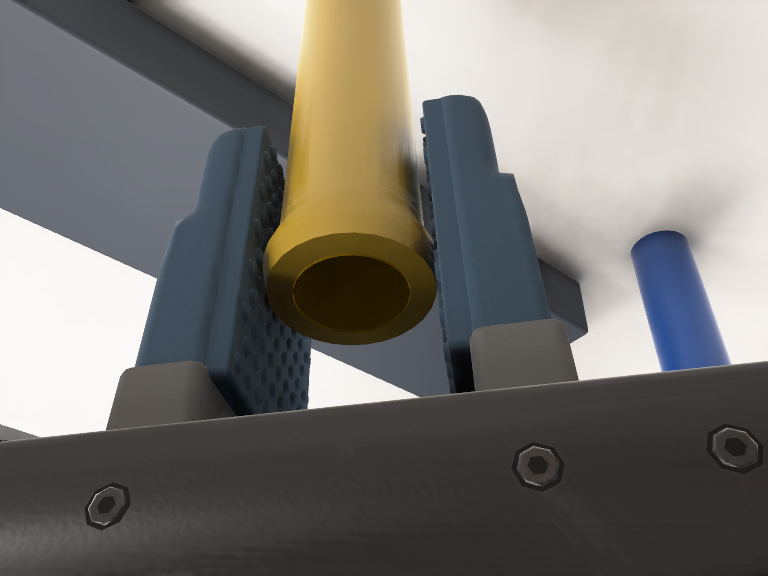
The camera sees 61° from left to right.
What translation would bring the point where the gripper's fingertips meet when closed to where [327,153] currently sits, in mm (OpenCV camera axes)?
(-5, -2, -24)

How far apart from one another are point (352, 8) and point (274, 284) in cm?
7.1

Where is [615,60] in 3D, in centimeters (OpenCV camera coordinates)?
(7.8, -7.6, 22.0)

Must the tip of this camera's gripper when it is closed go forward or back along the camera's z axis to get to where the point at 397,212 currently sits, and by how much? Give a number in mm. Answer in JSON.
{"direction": "back", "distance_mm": 35}

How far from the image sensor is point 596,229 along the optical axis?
27.8 cm

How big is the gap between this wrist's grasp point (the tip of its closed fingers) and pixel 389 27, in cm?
3.7

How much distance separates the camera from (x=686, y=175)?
0.835 feet

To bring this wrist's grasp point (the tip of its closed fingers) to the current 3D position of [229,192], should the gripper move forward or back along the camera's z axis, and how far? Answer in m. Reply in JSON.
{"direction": "back", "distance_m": 0.024}

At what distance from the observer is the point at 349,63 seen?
0.404ft

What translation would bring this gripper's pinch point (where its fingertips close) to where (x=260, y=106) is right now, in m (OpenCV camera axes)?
(-0.038, -0.043, 0.096)

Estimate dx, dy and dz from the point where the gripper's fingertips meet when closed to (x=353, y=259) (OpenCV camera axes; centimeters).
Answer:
(-0.1, 1.4, -1.0)

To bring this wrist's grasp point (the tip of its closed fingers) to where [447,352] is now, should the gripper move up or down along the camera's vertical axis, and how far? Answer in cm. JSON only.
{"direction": "down", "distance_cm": 2.8}

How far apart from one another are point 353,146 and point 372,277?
2.4 centimetres

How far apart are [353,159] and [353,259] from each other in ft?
0.07

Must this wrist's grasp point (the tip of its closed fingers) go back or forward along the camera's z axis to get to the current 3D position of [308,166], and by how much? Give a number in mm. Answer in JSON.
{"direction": "back", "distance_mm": 24}

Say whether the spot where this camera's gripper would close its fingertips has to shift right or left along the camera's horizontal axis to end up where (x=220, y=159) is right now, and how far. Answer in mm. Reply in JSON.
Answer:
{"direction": "left", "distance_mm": 23}

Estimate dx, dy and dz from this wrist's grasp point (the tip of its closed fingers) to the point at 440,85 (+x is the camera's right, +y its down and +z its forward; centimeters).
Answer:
(2.4, -5.2, 10.1)

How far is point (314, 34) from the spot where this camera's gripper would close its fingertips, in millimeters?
36

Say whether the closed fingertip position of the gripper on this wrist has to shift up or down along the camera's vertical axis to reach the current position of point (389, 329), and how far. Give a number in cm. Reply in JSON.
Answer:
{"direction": "down", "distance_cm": 2.6}

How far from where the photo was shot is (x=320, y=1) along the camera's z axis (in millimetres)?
145
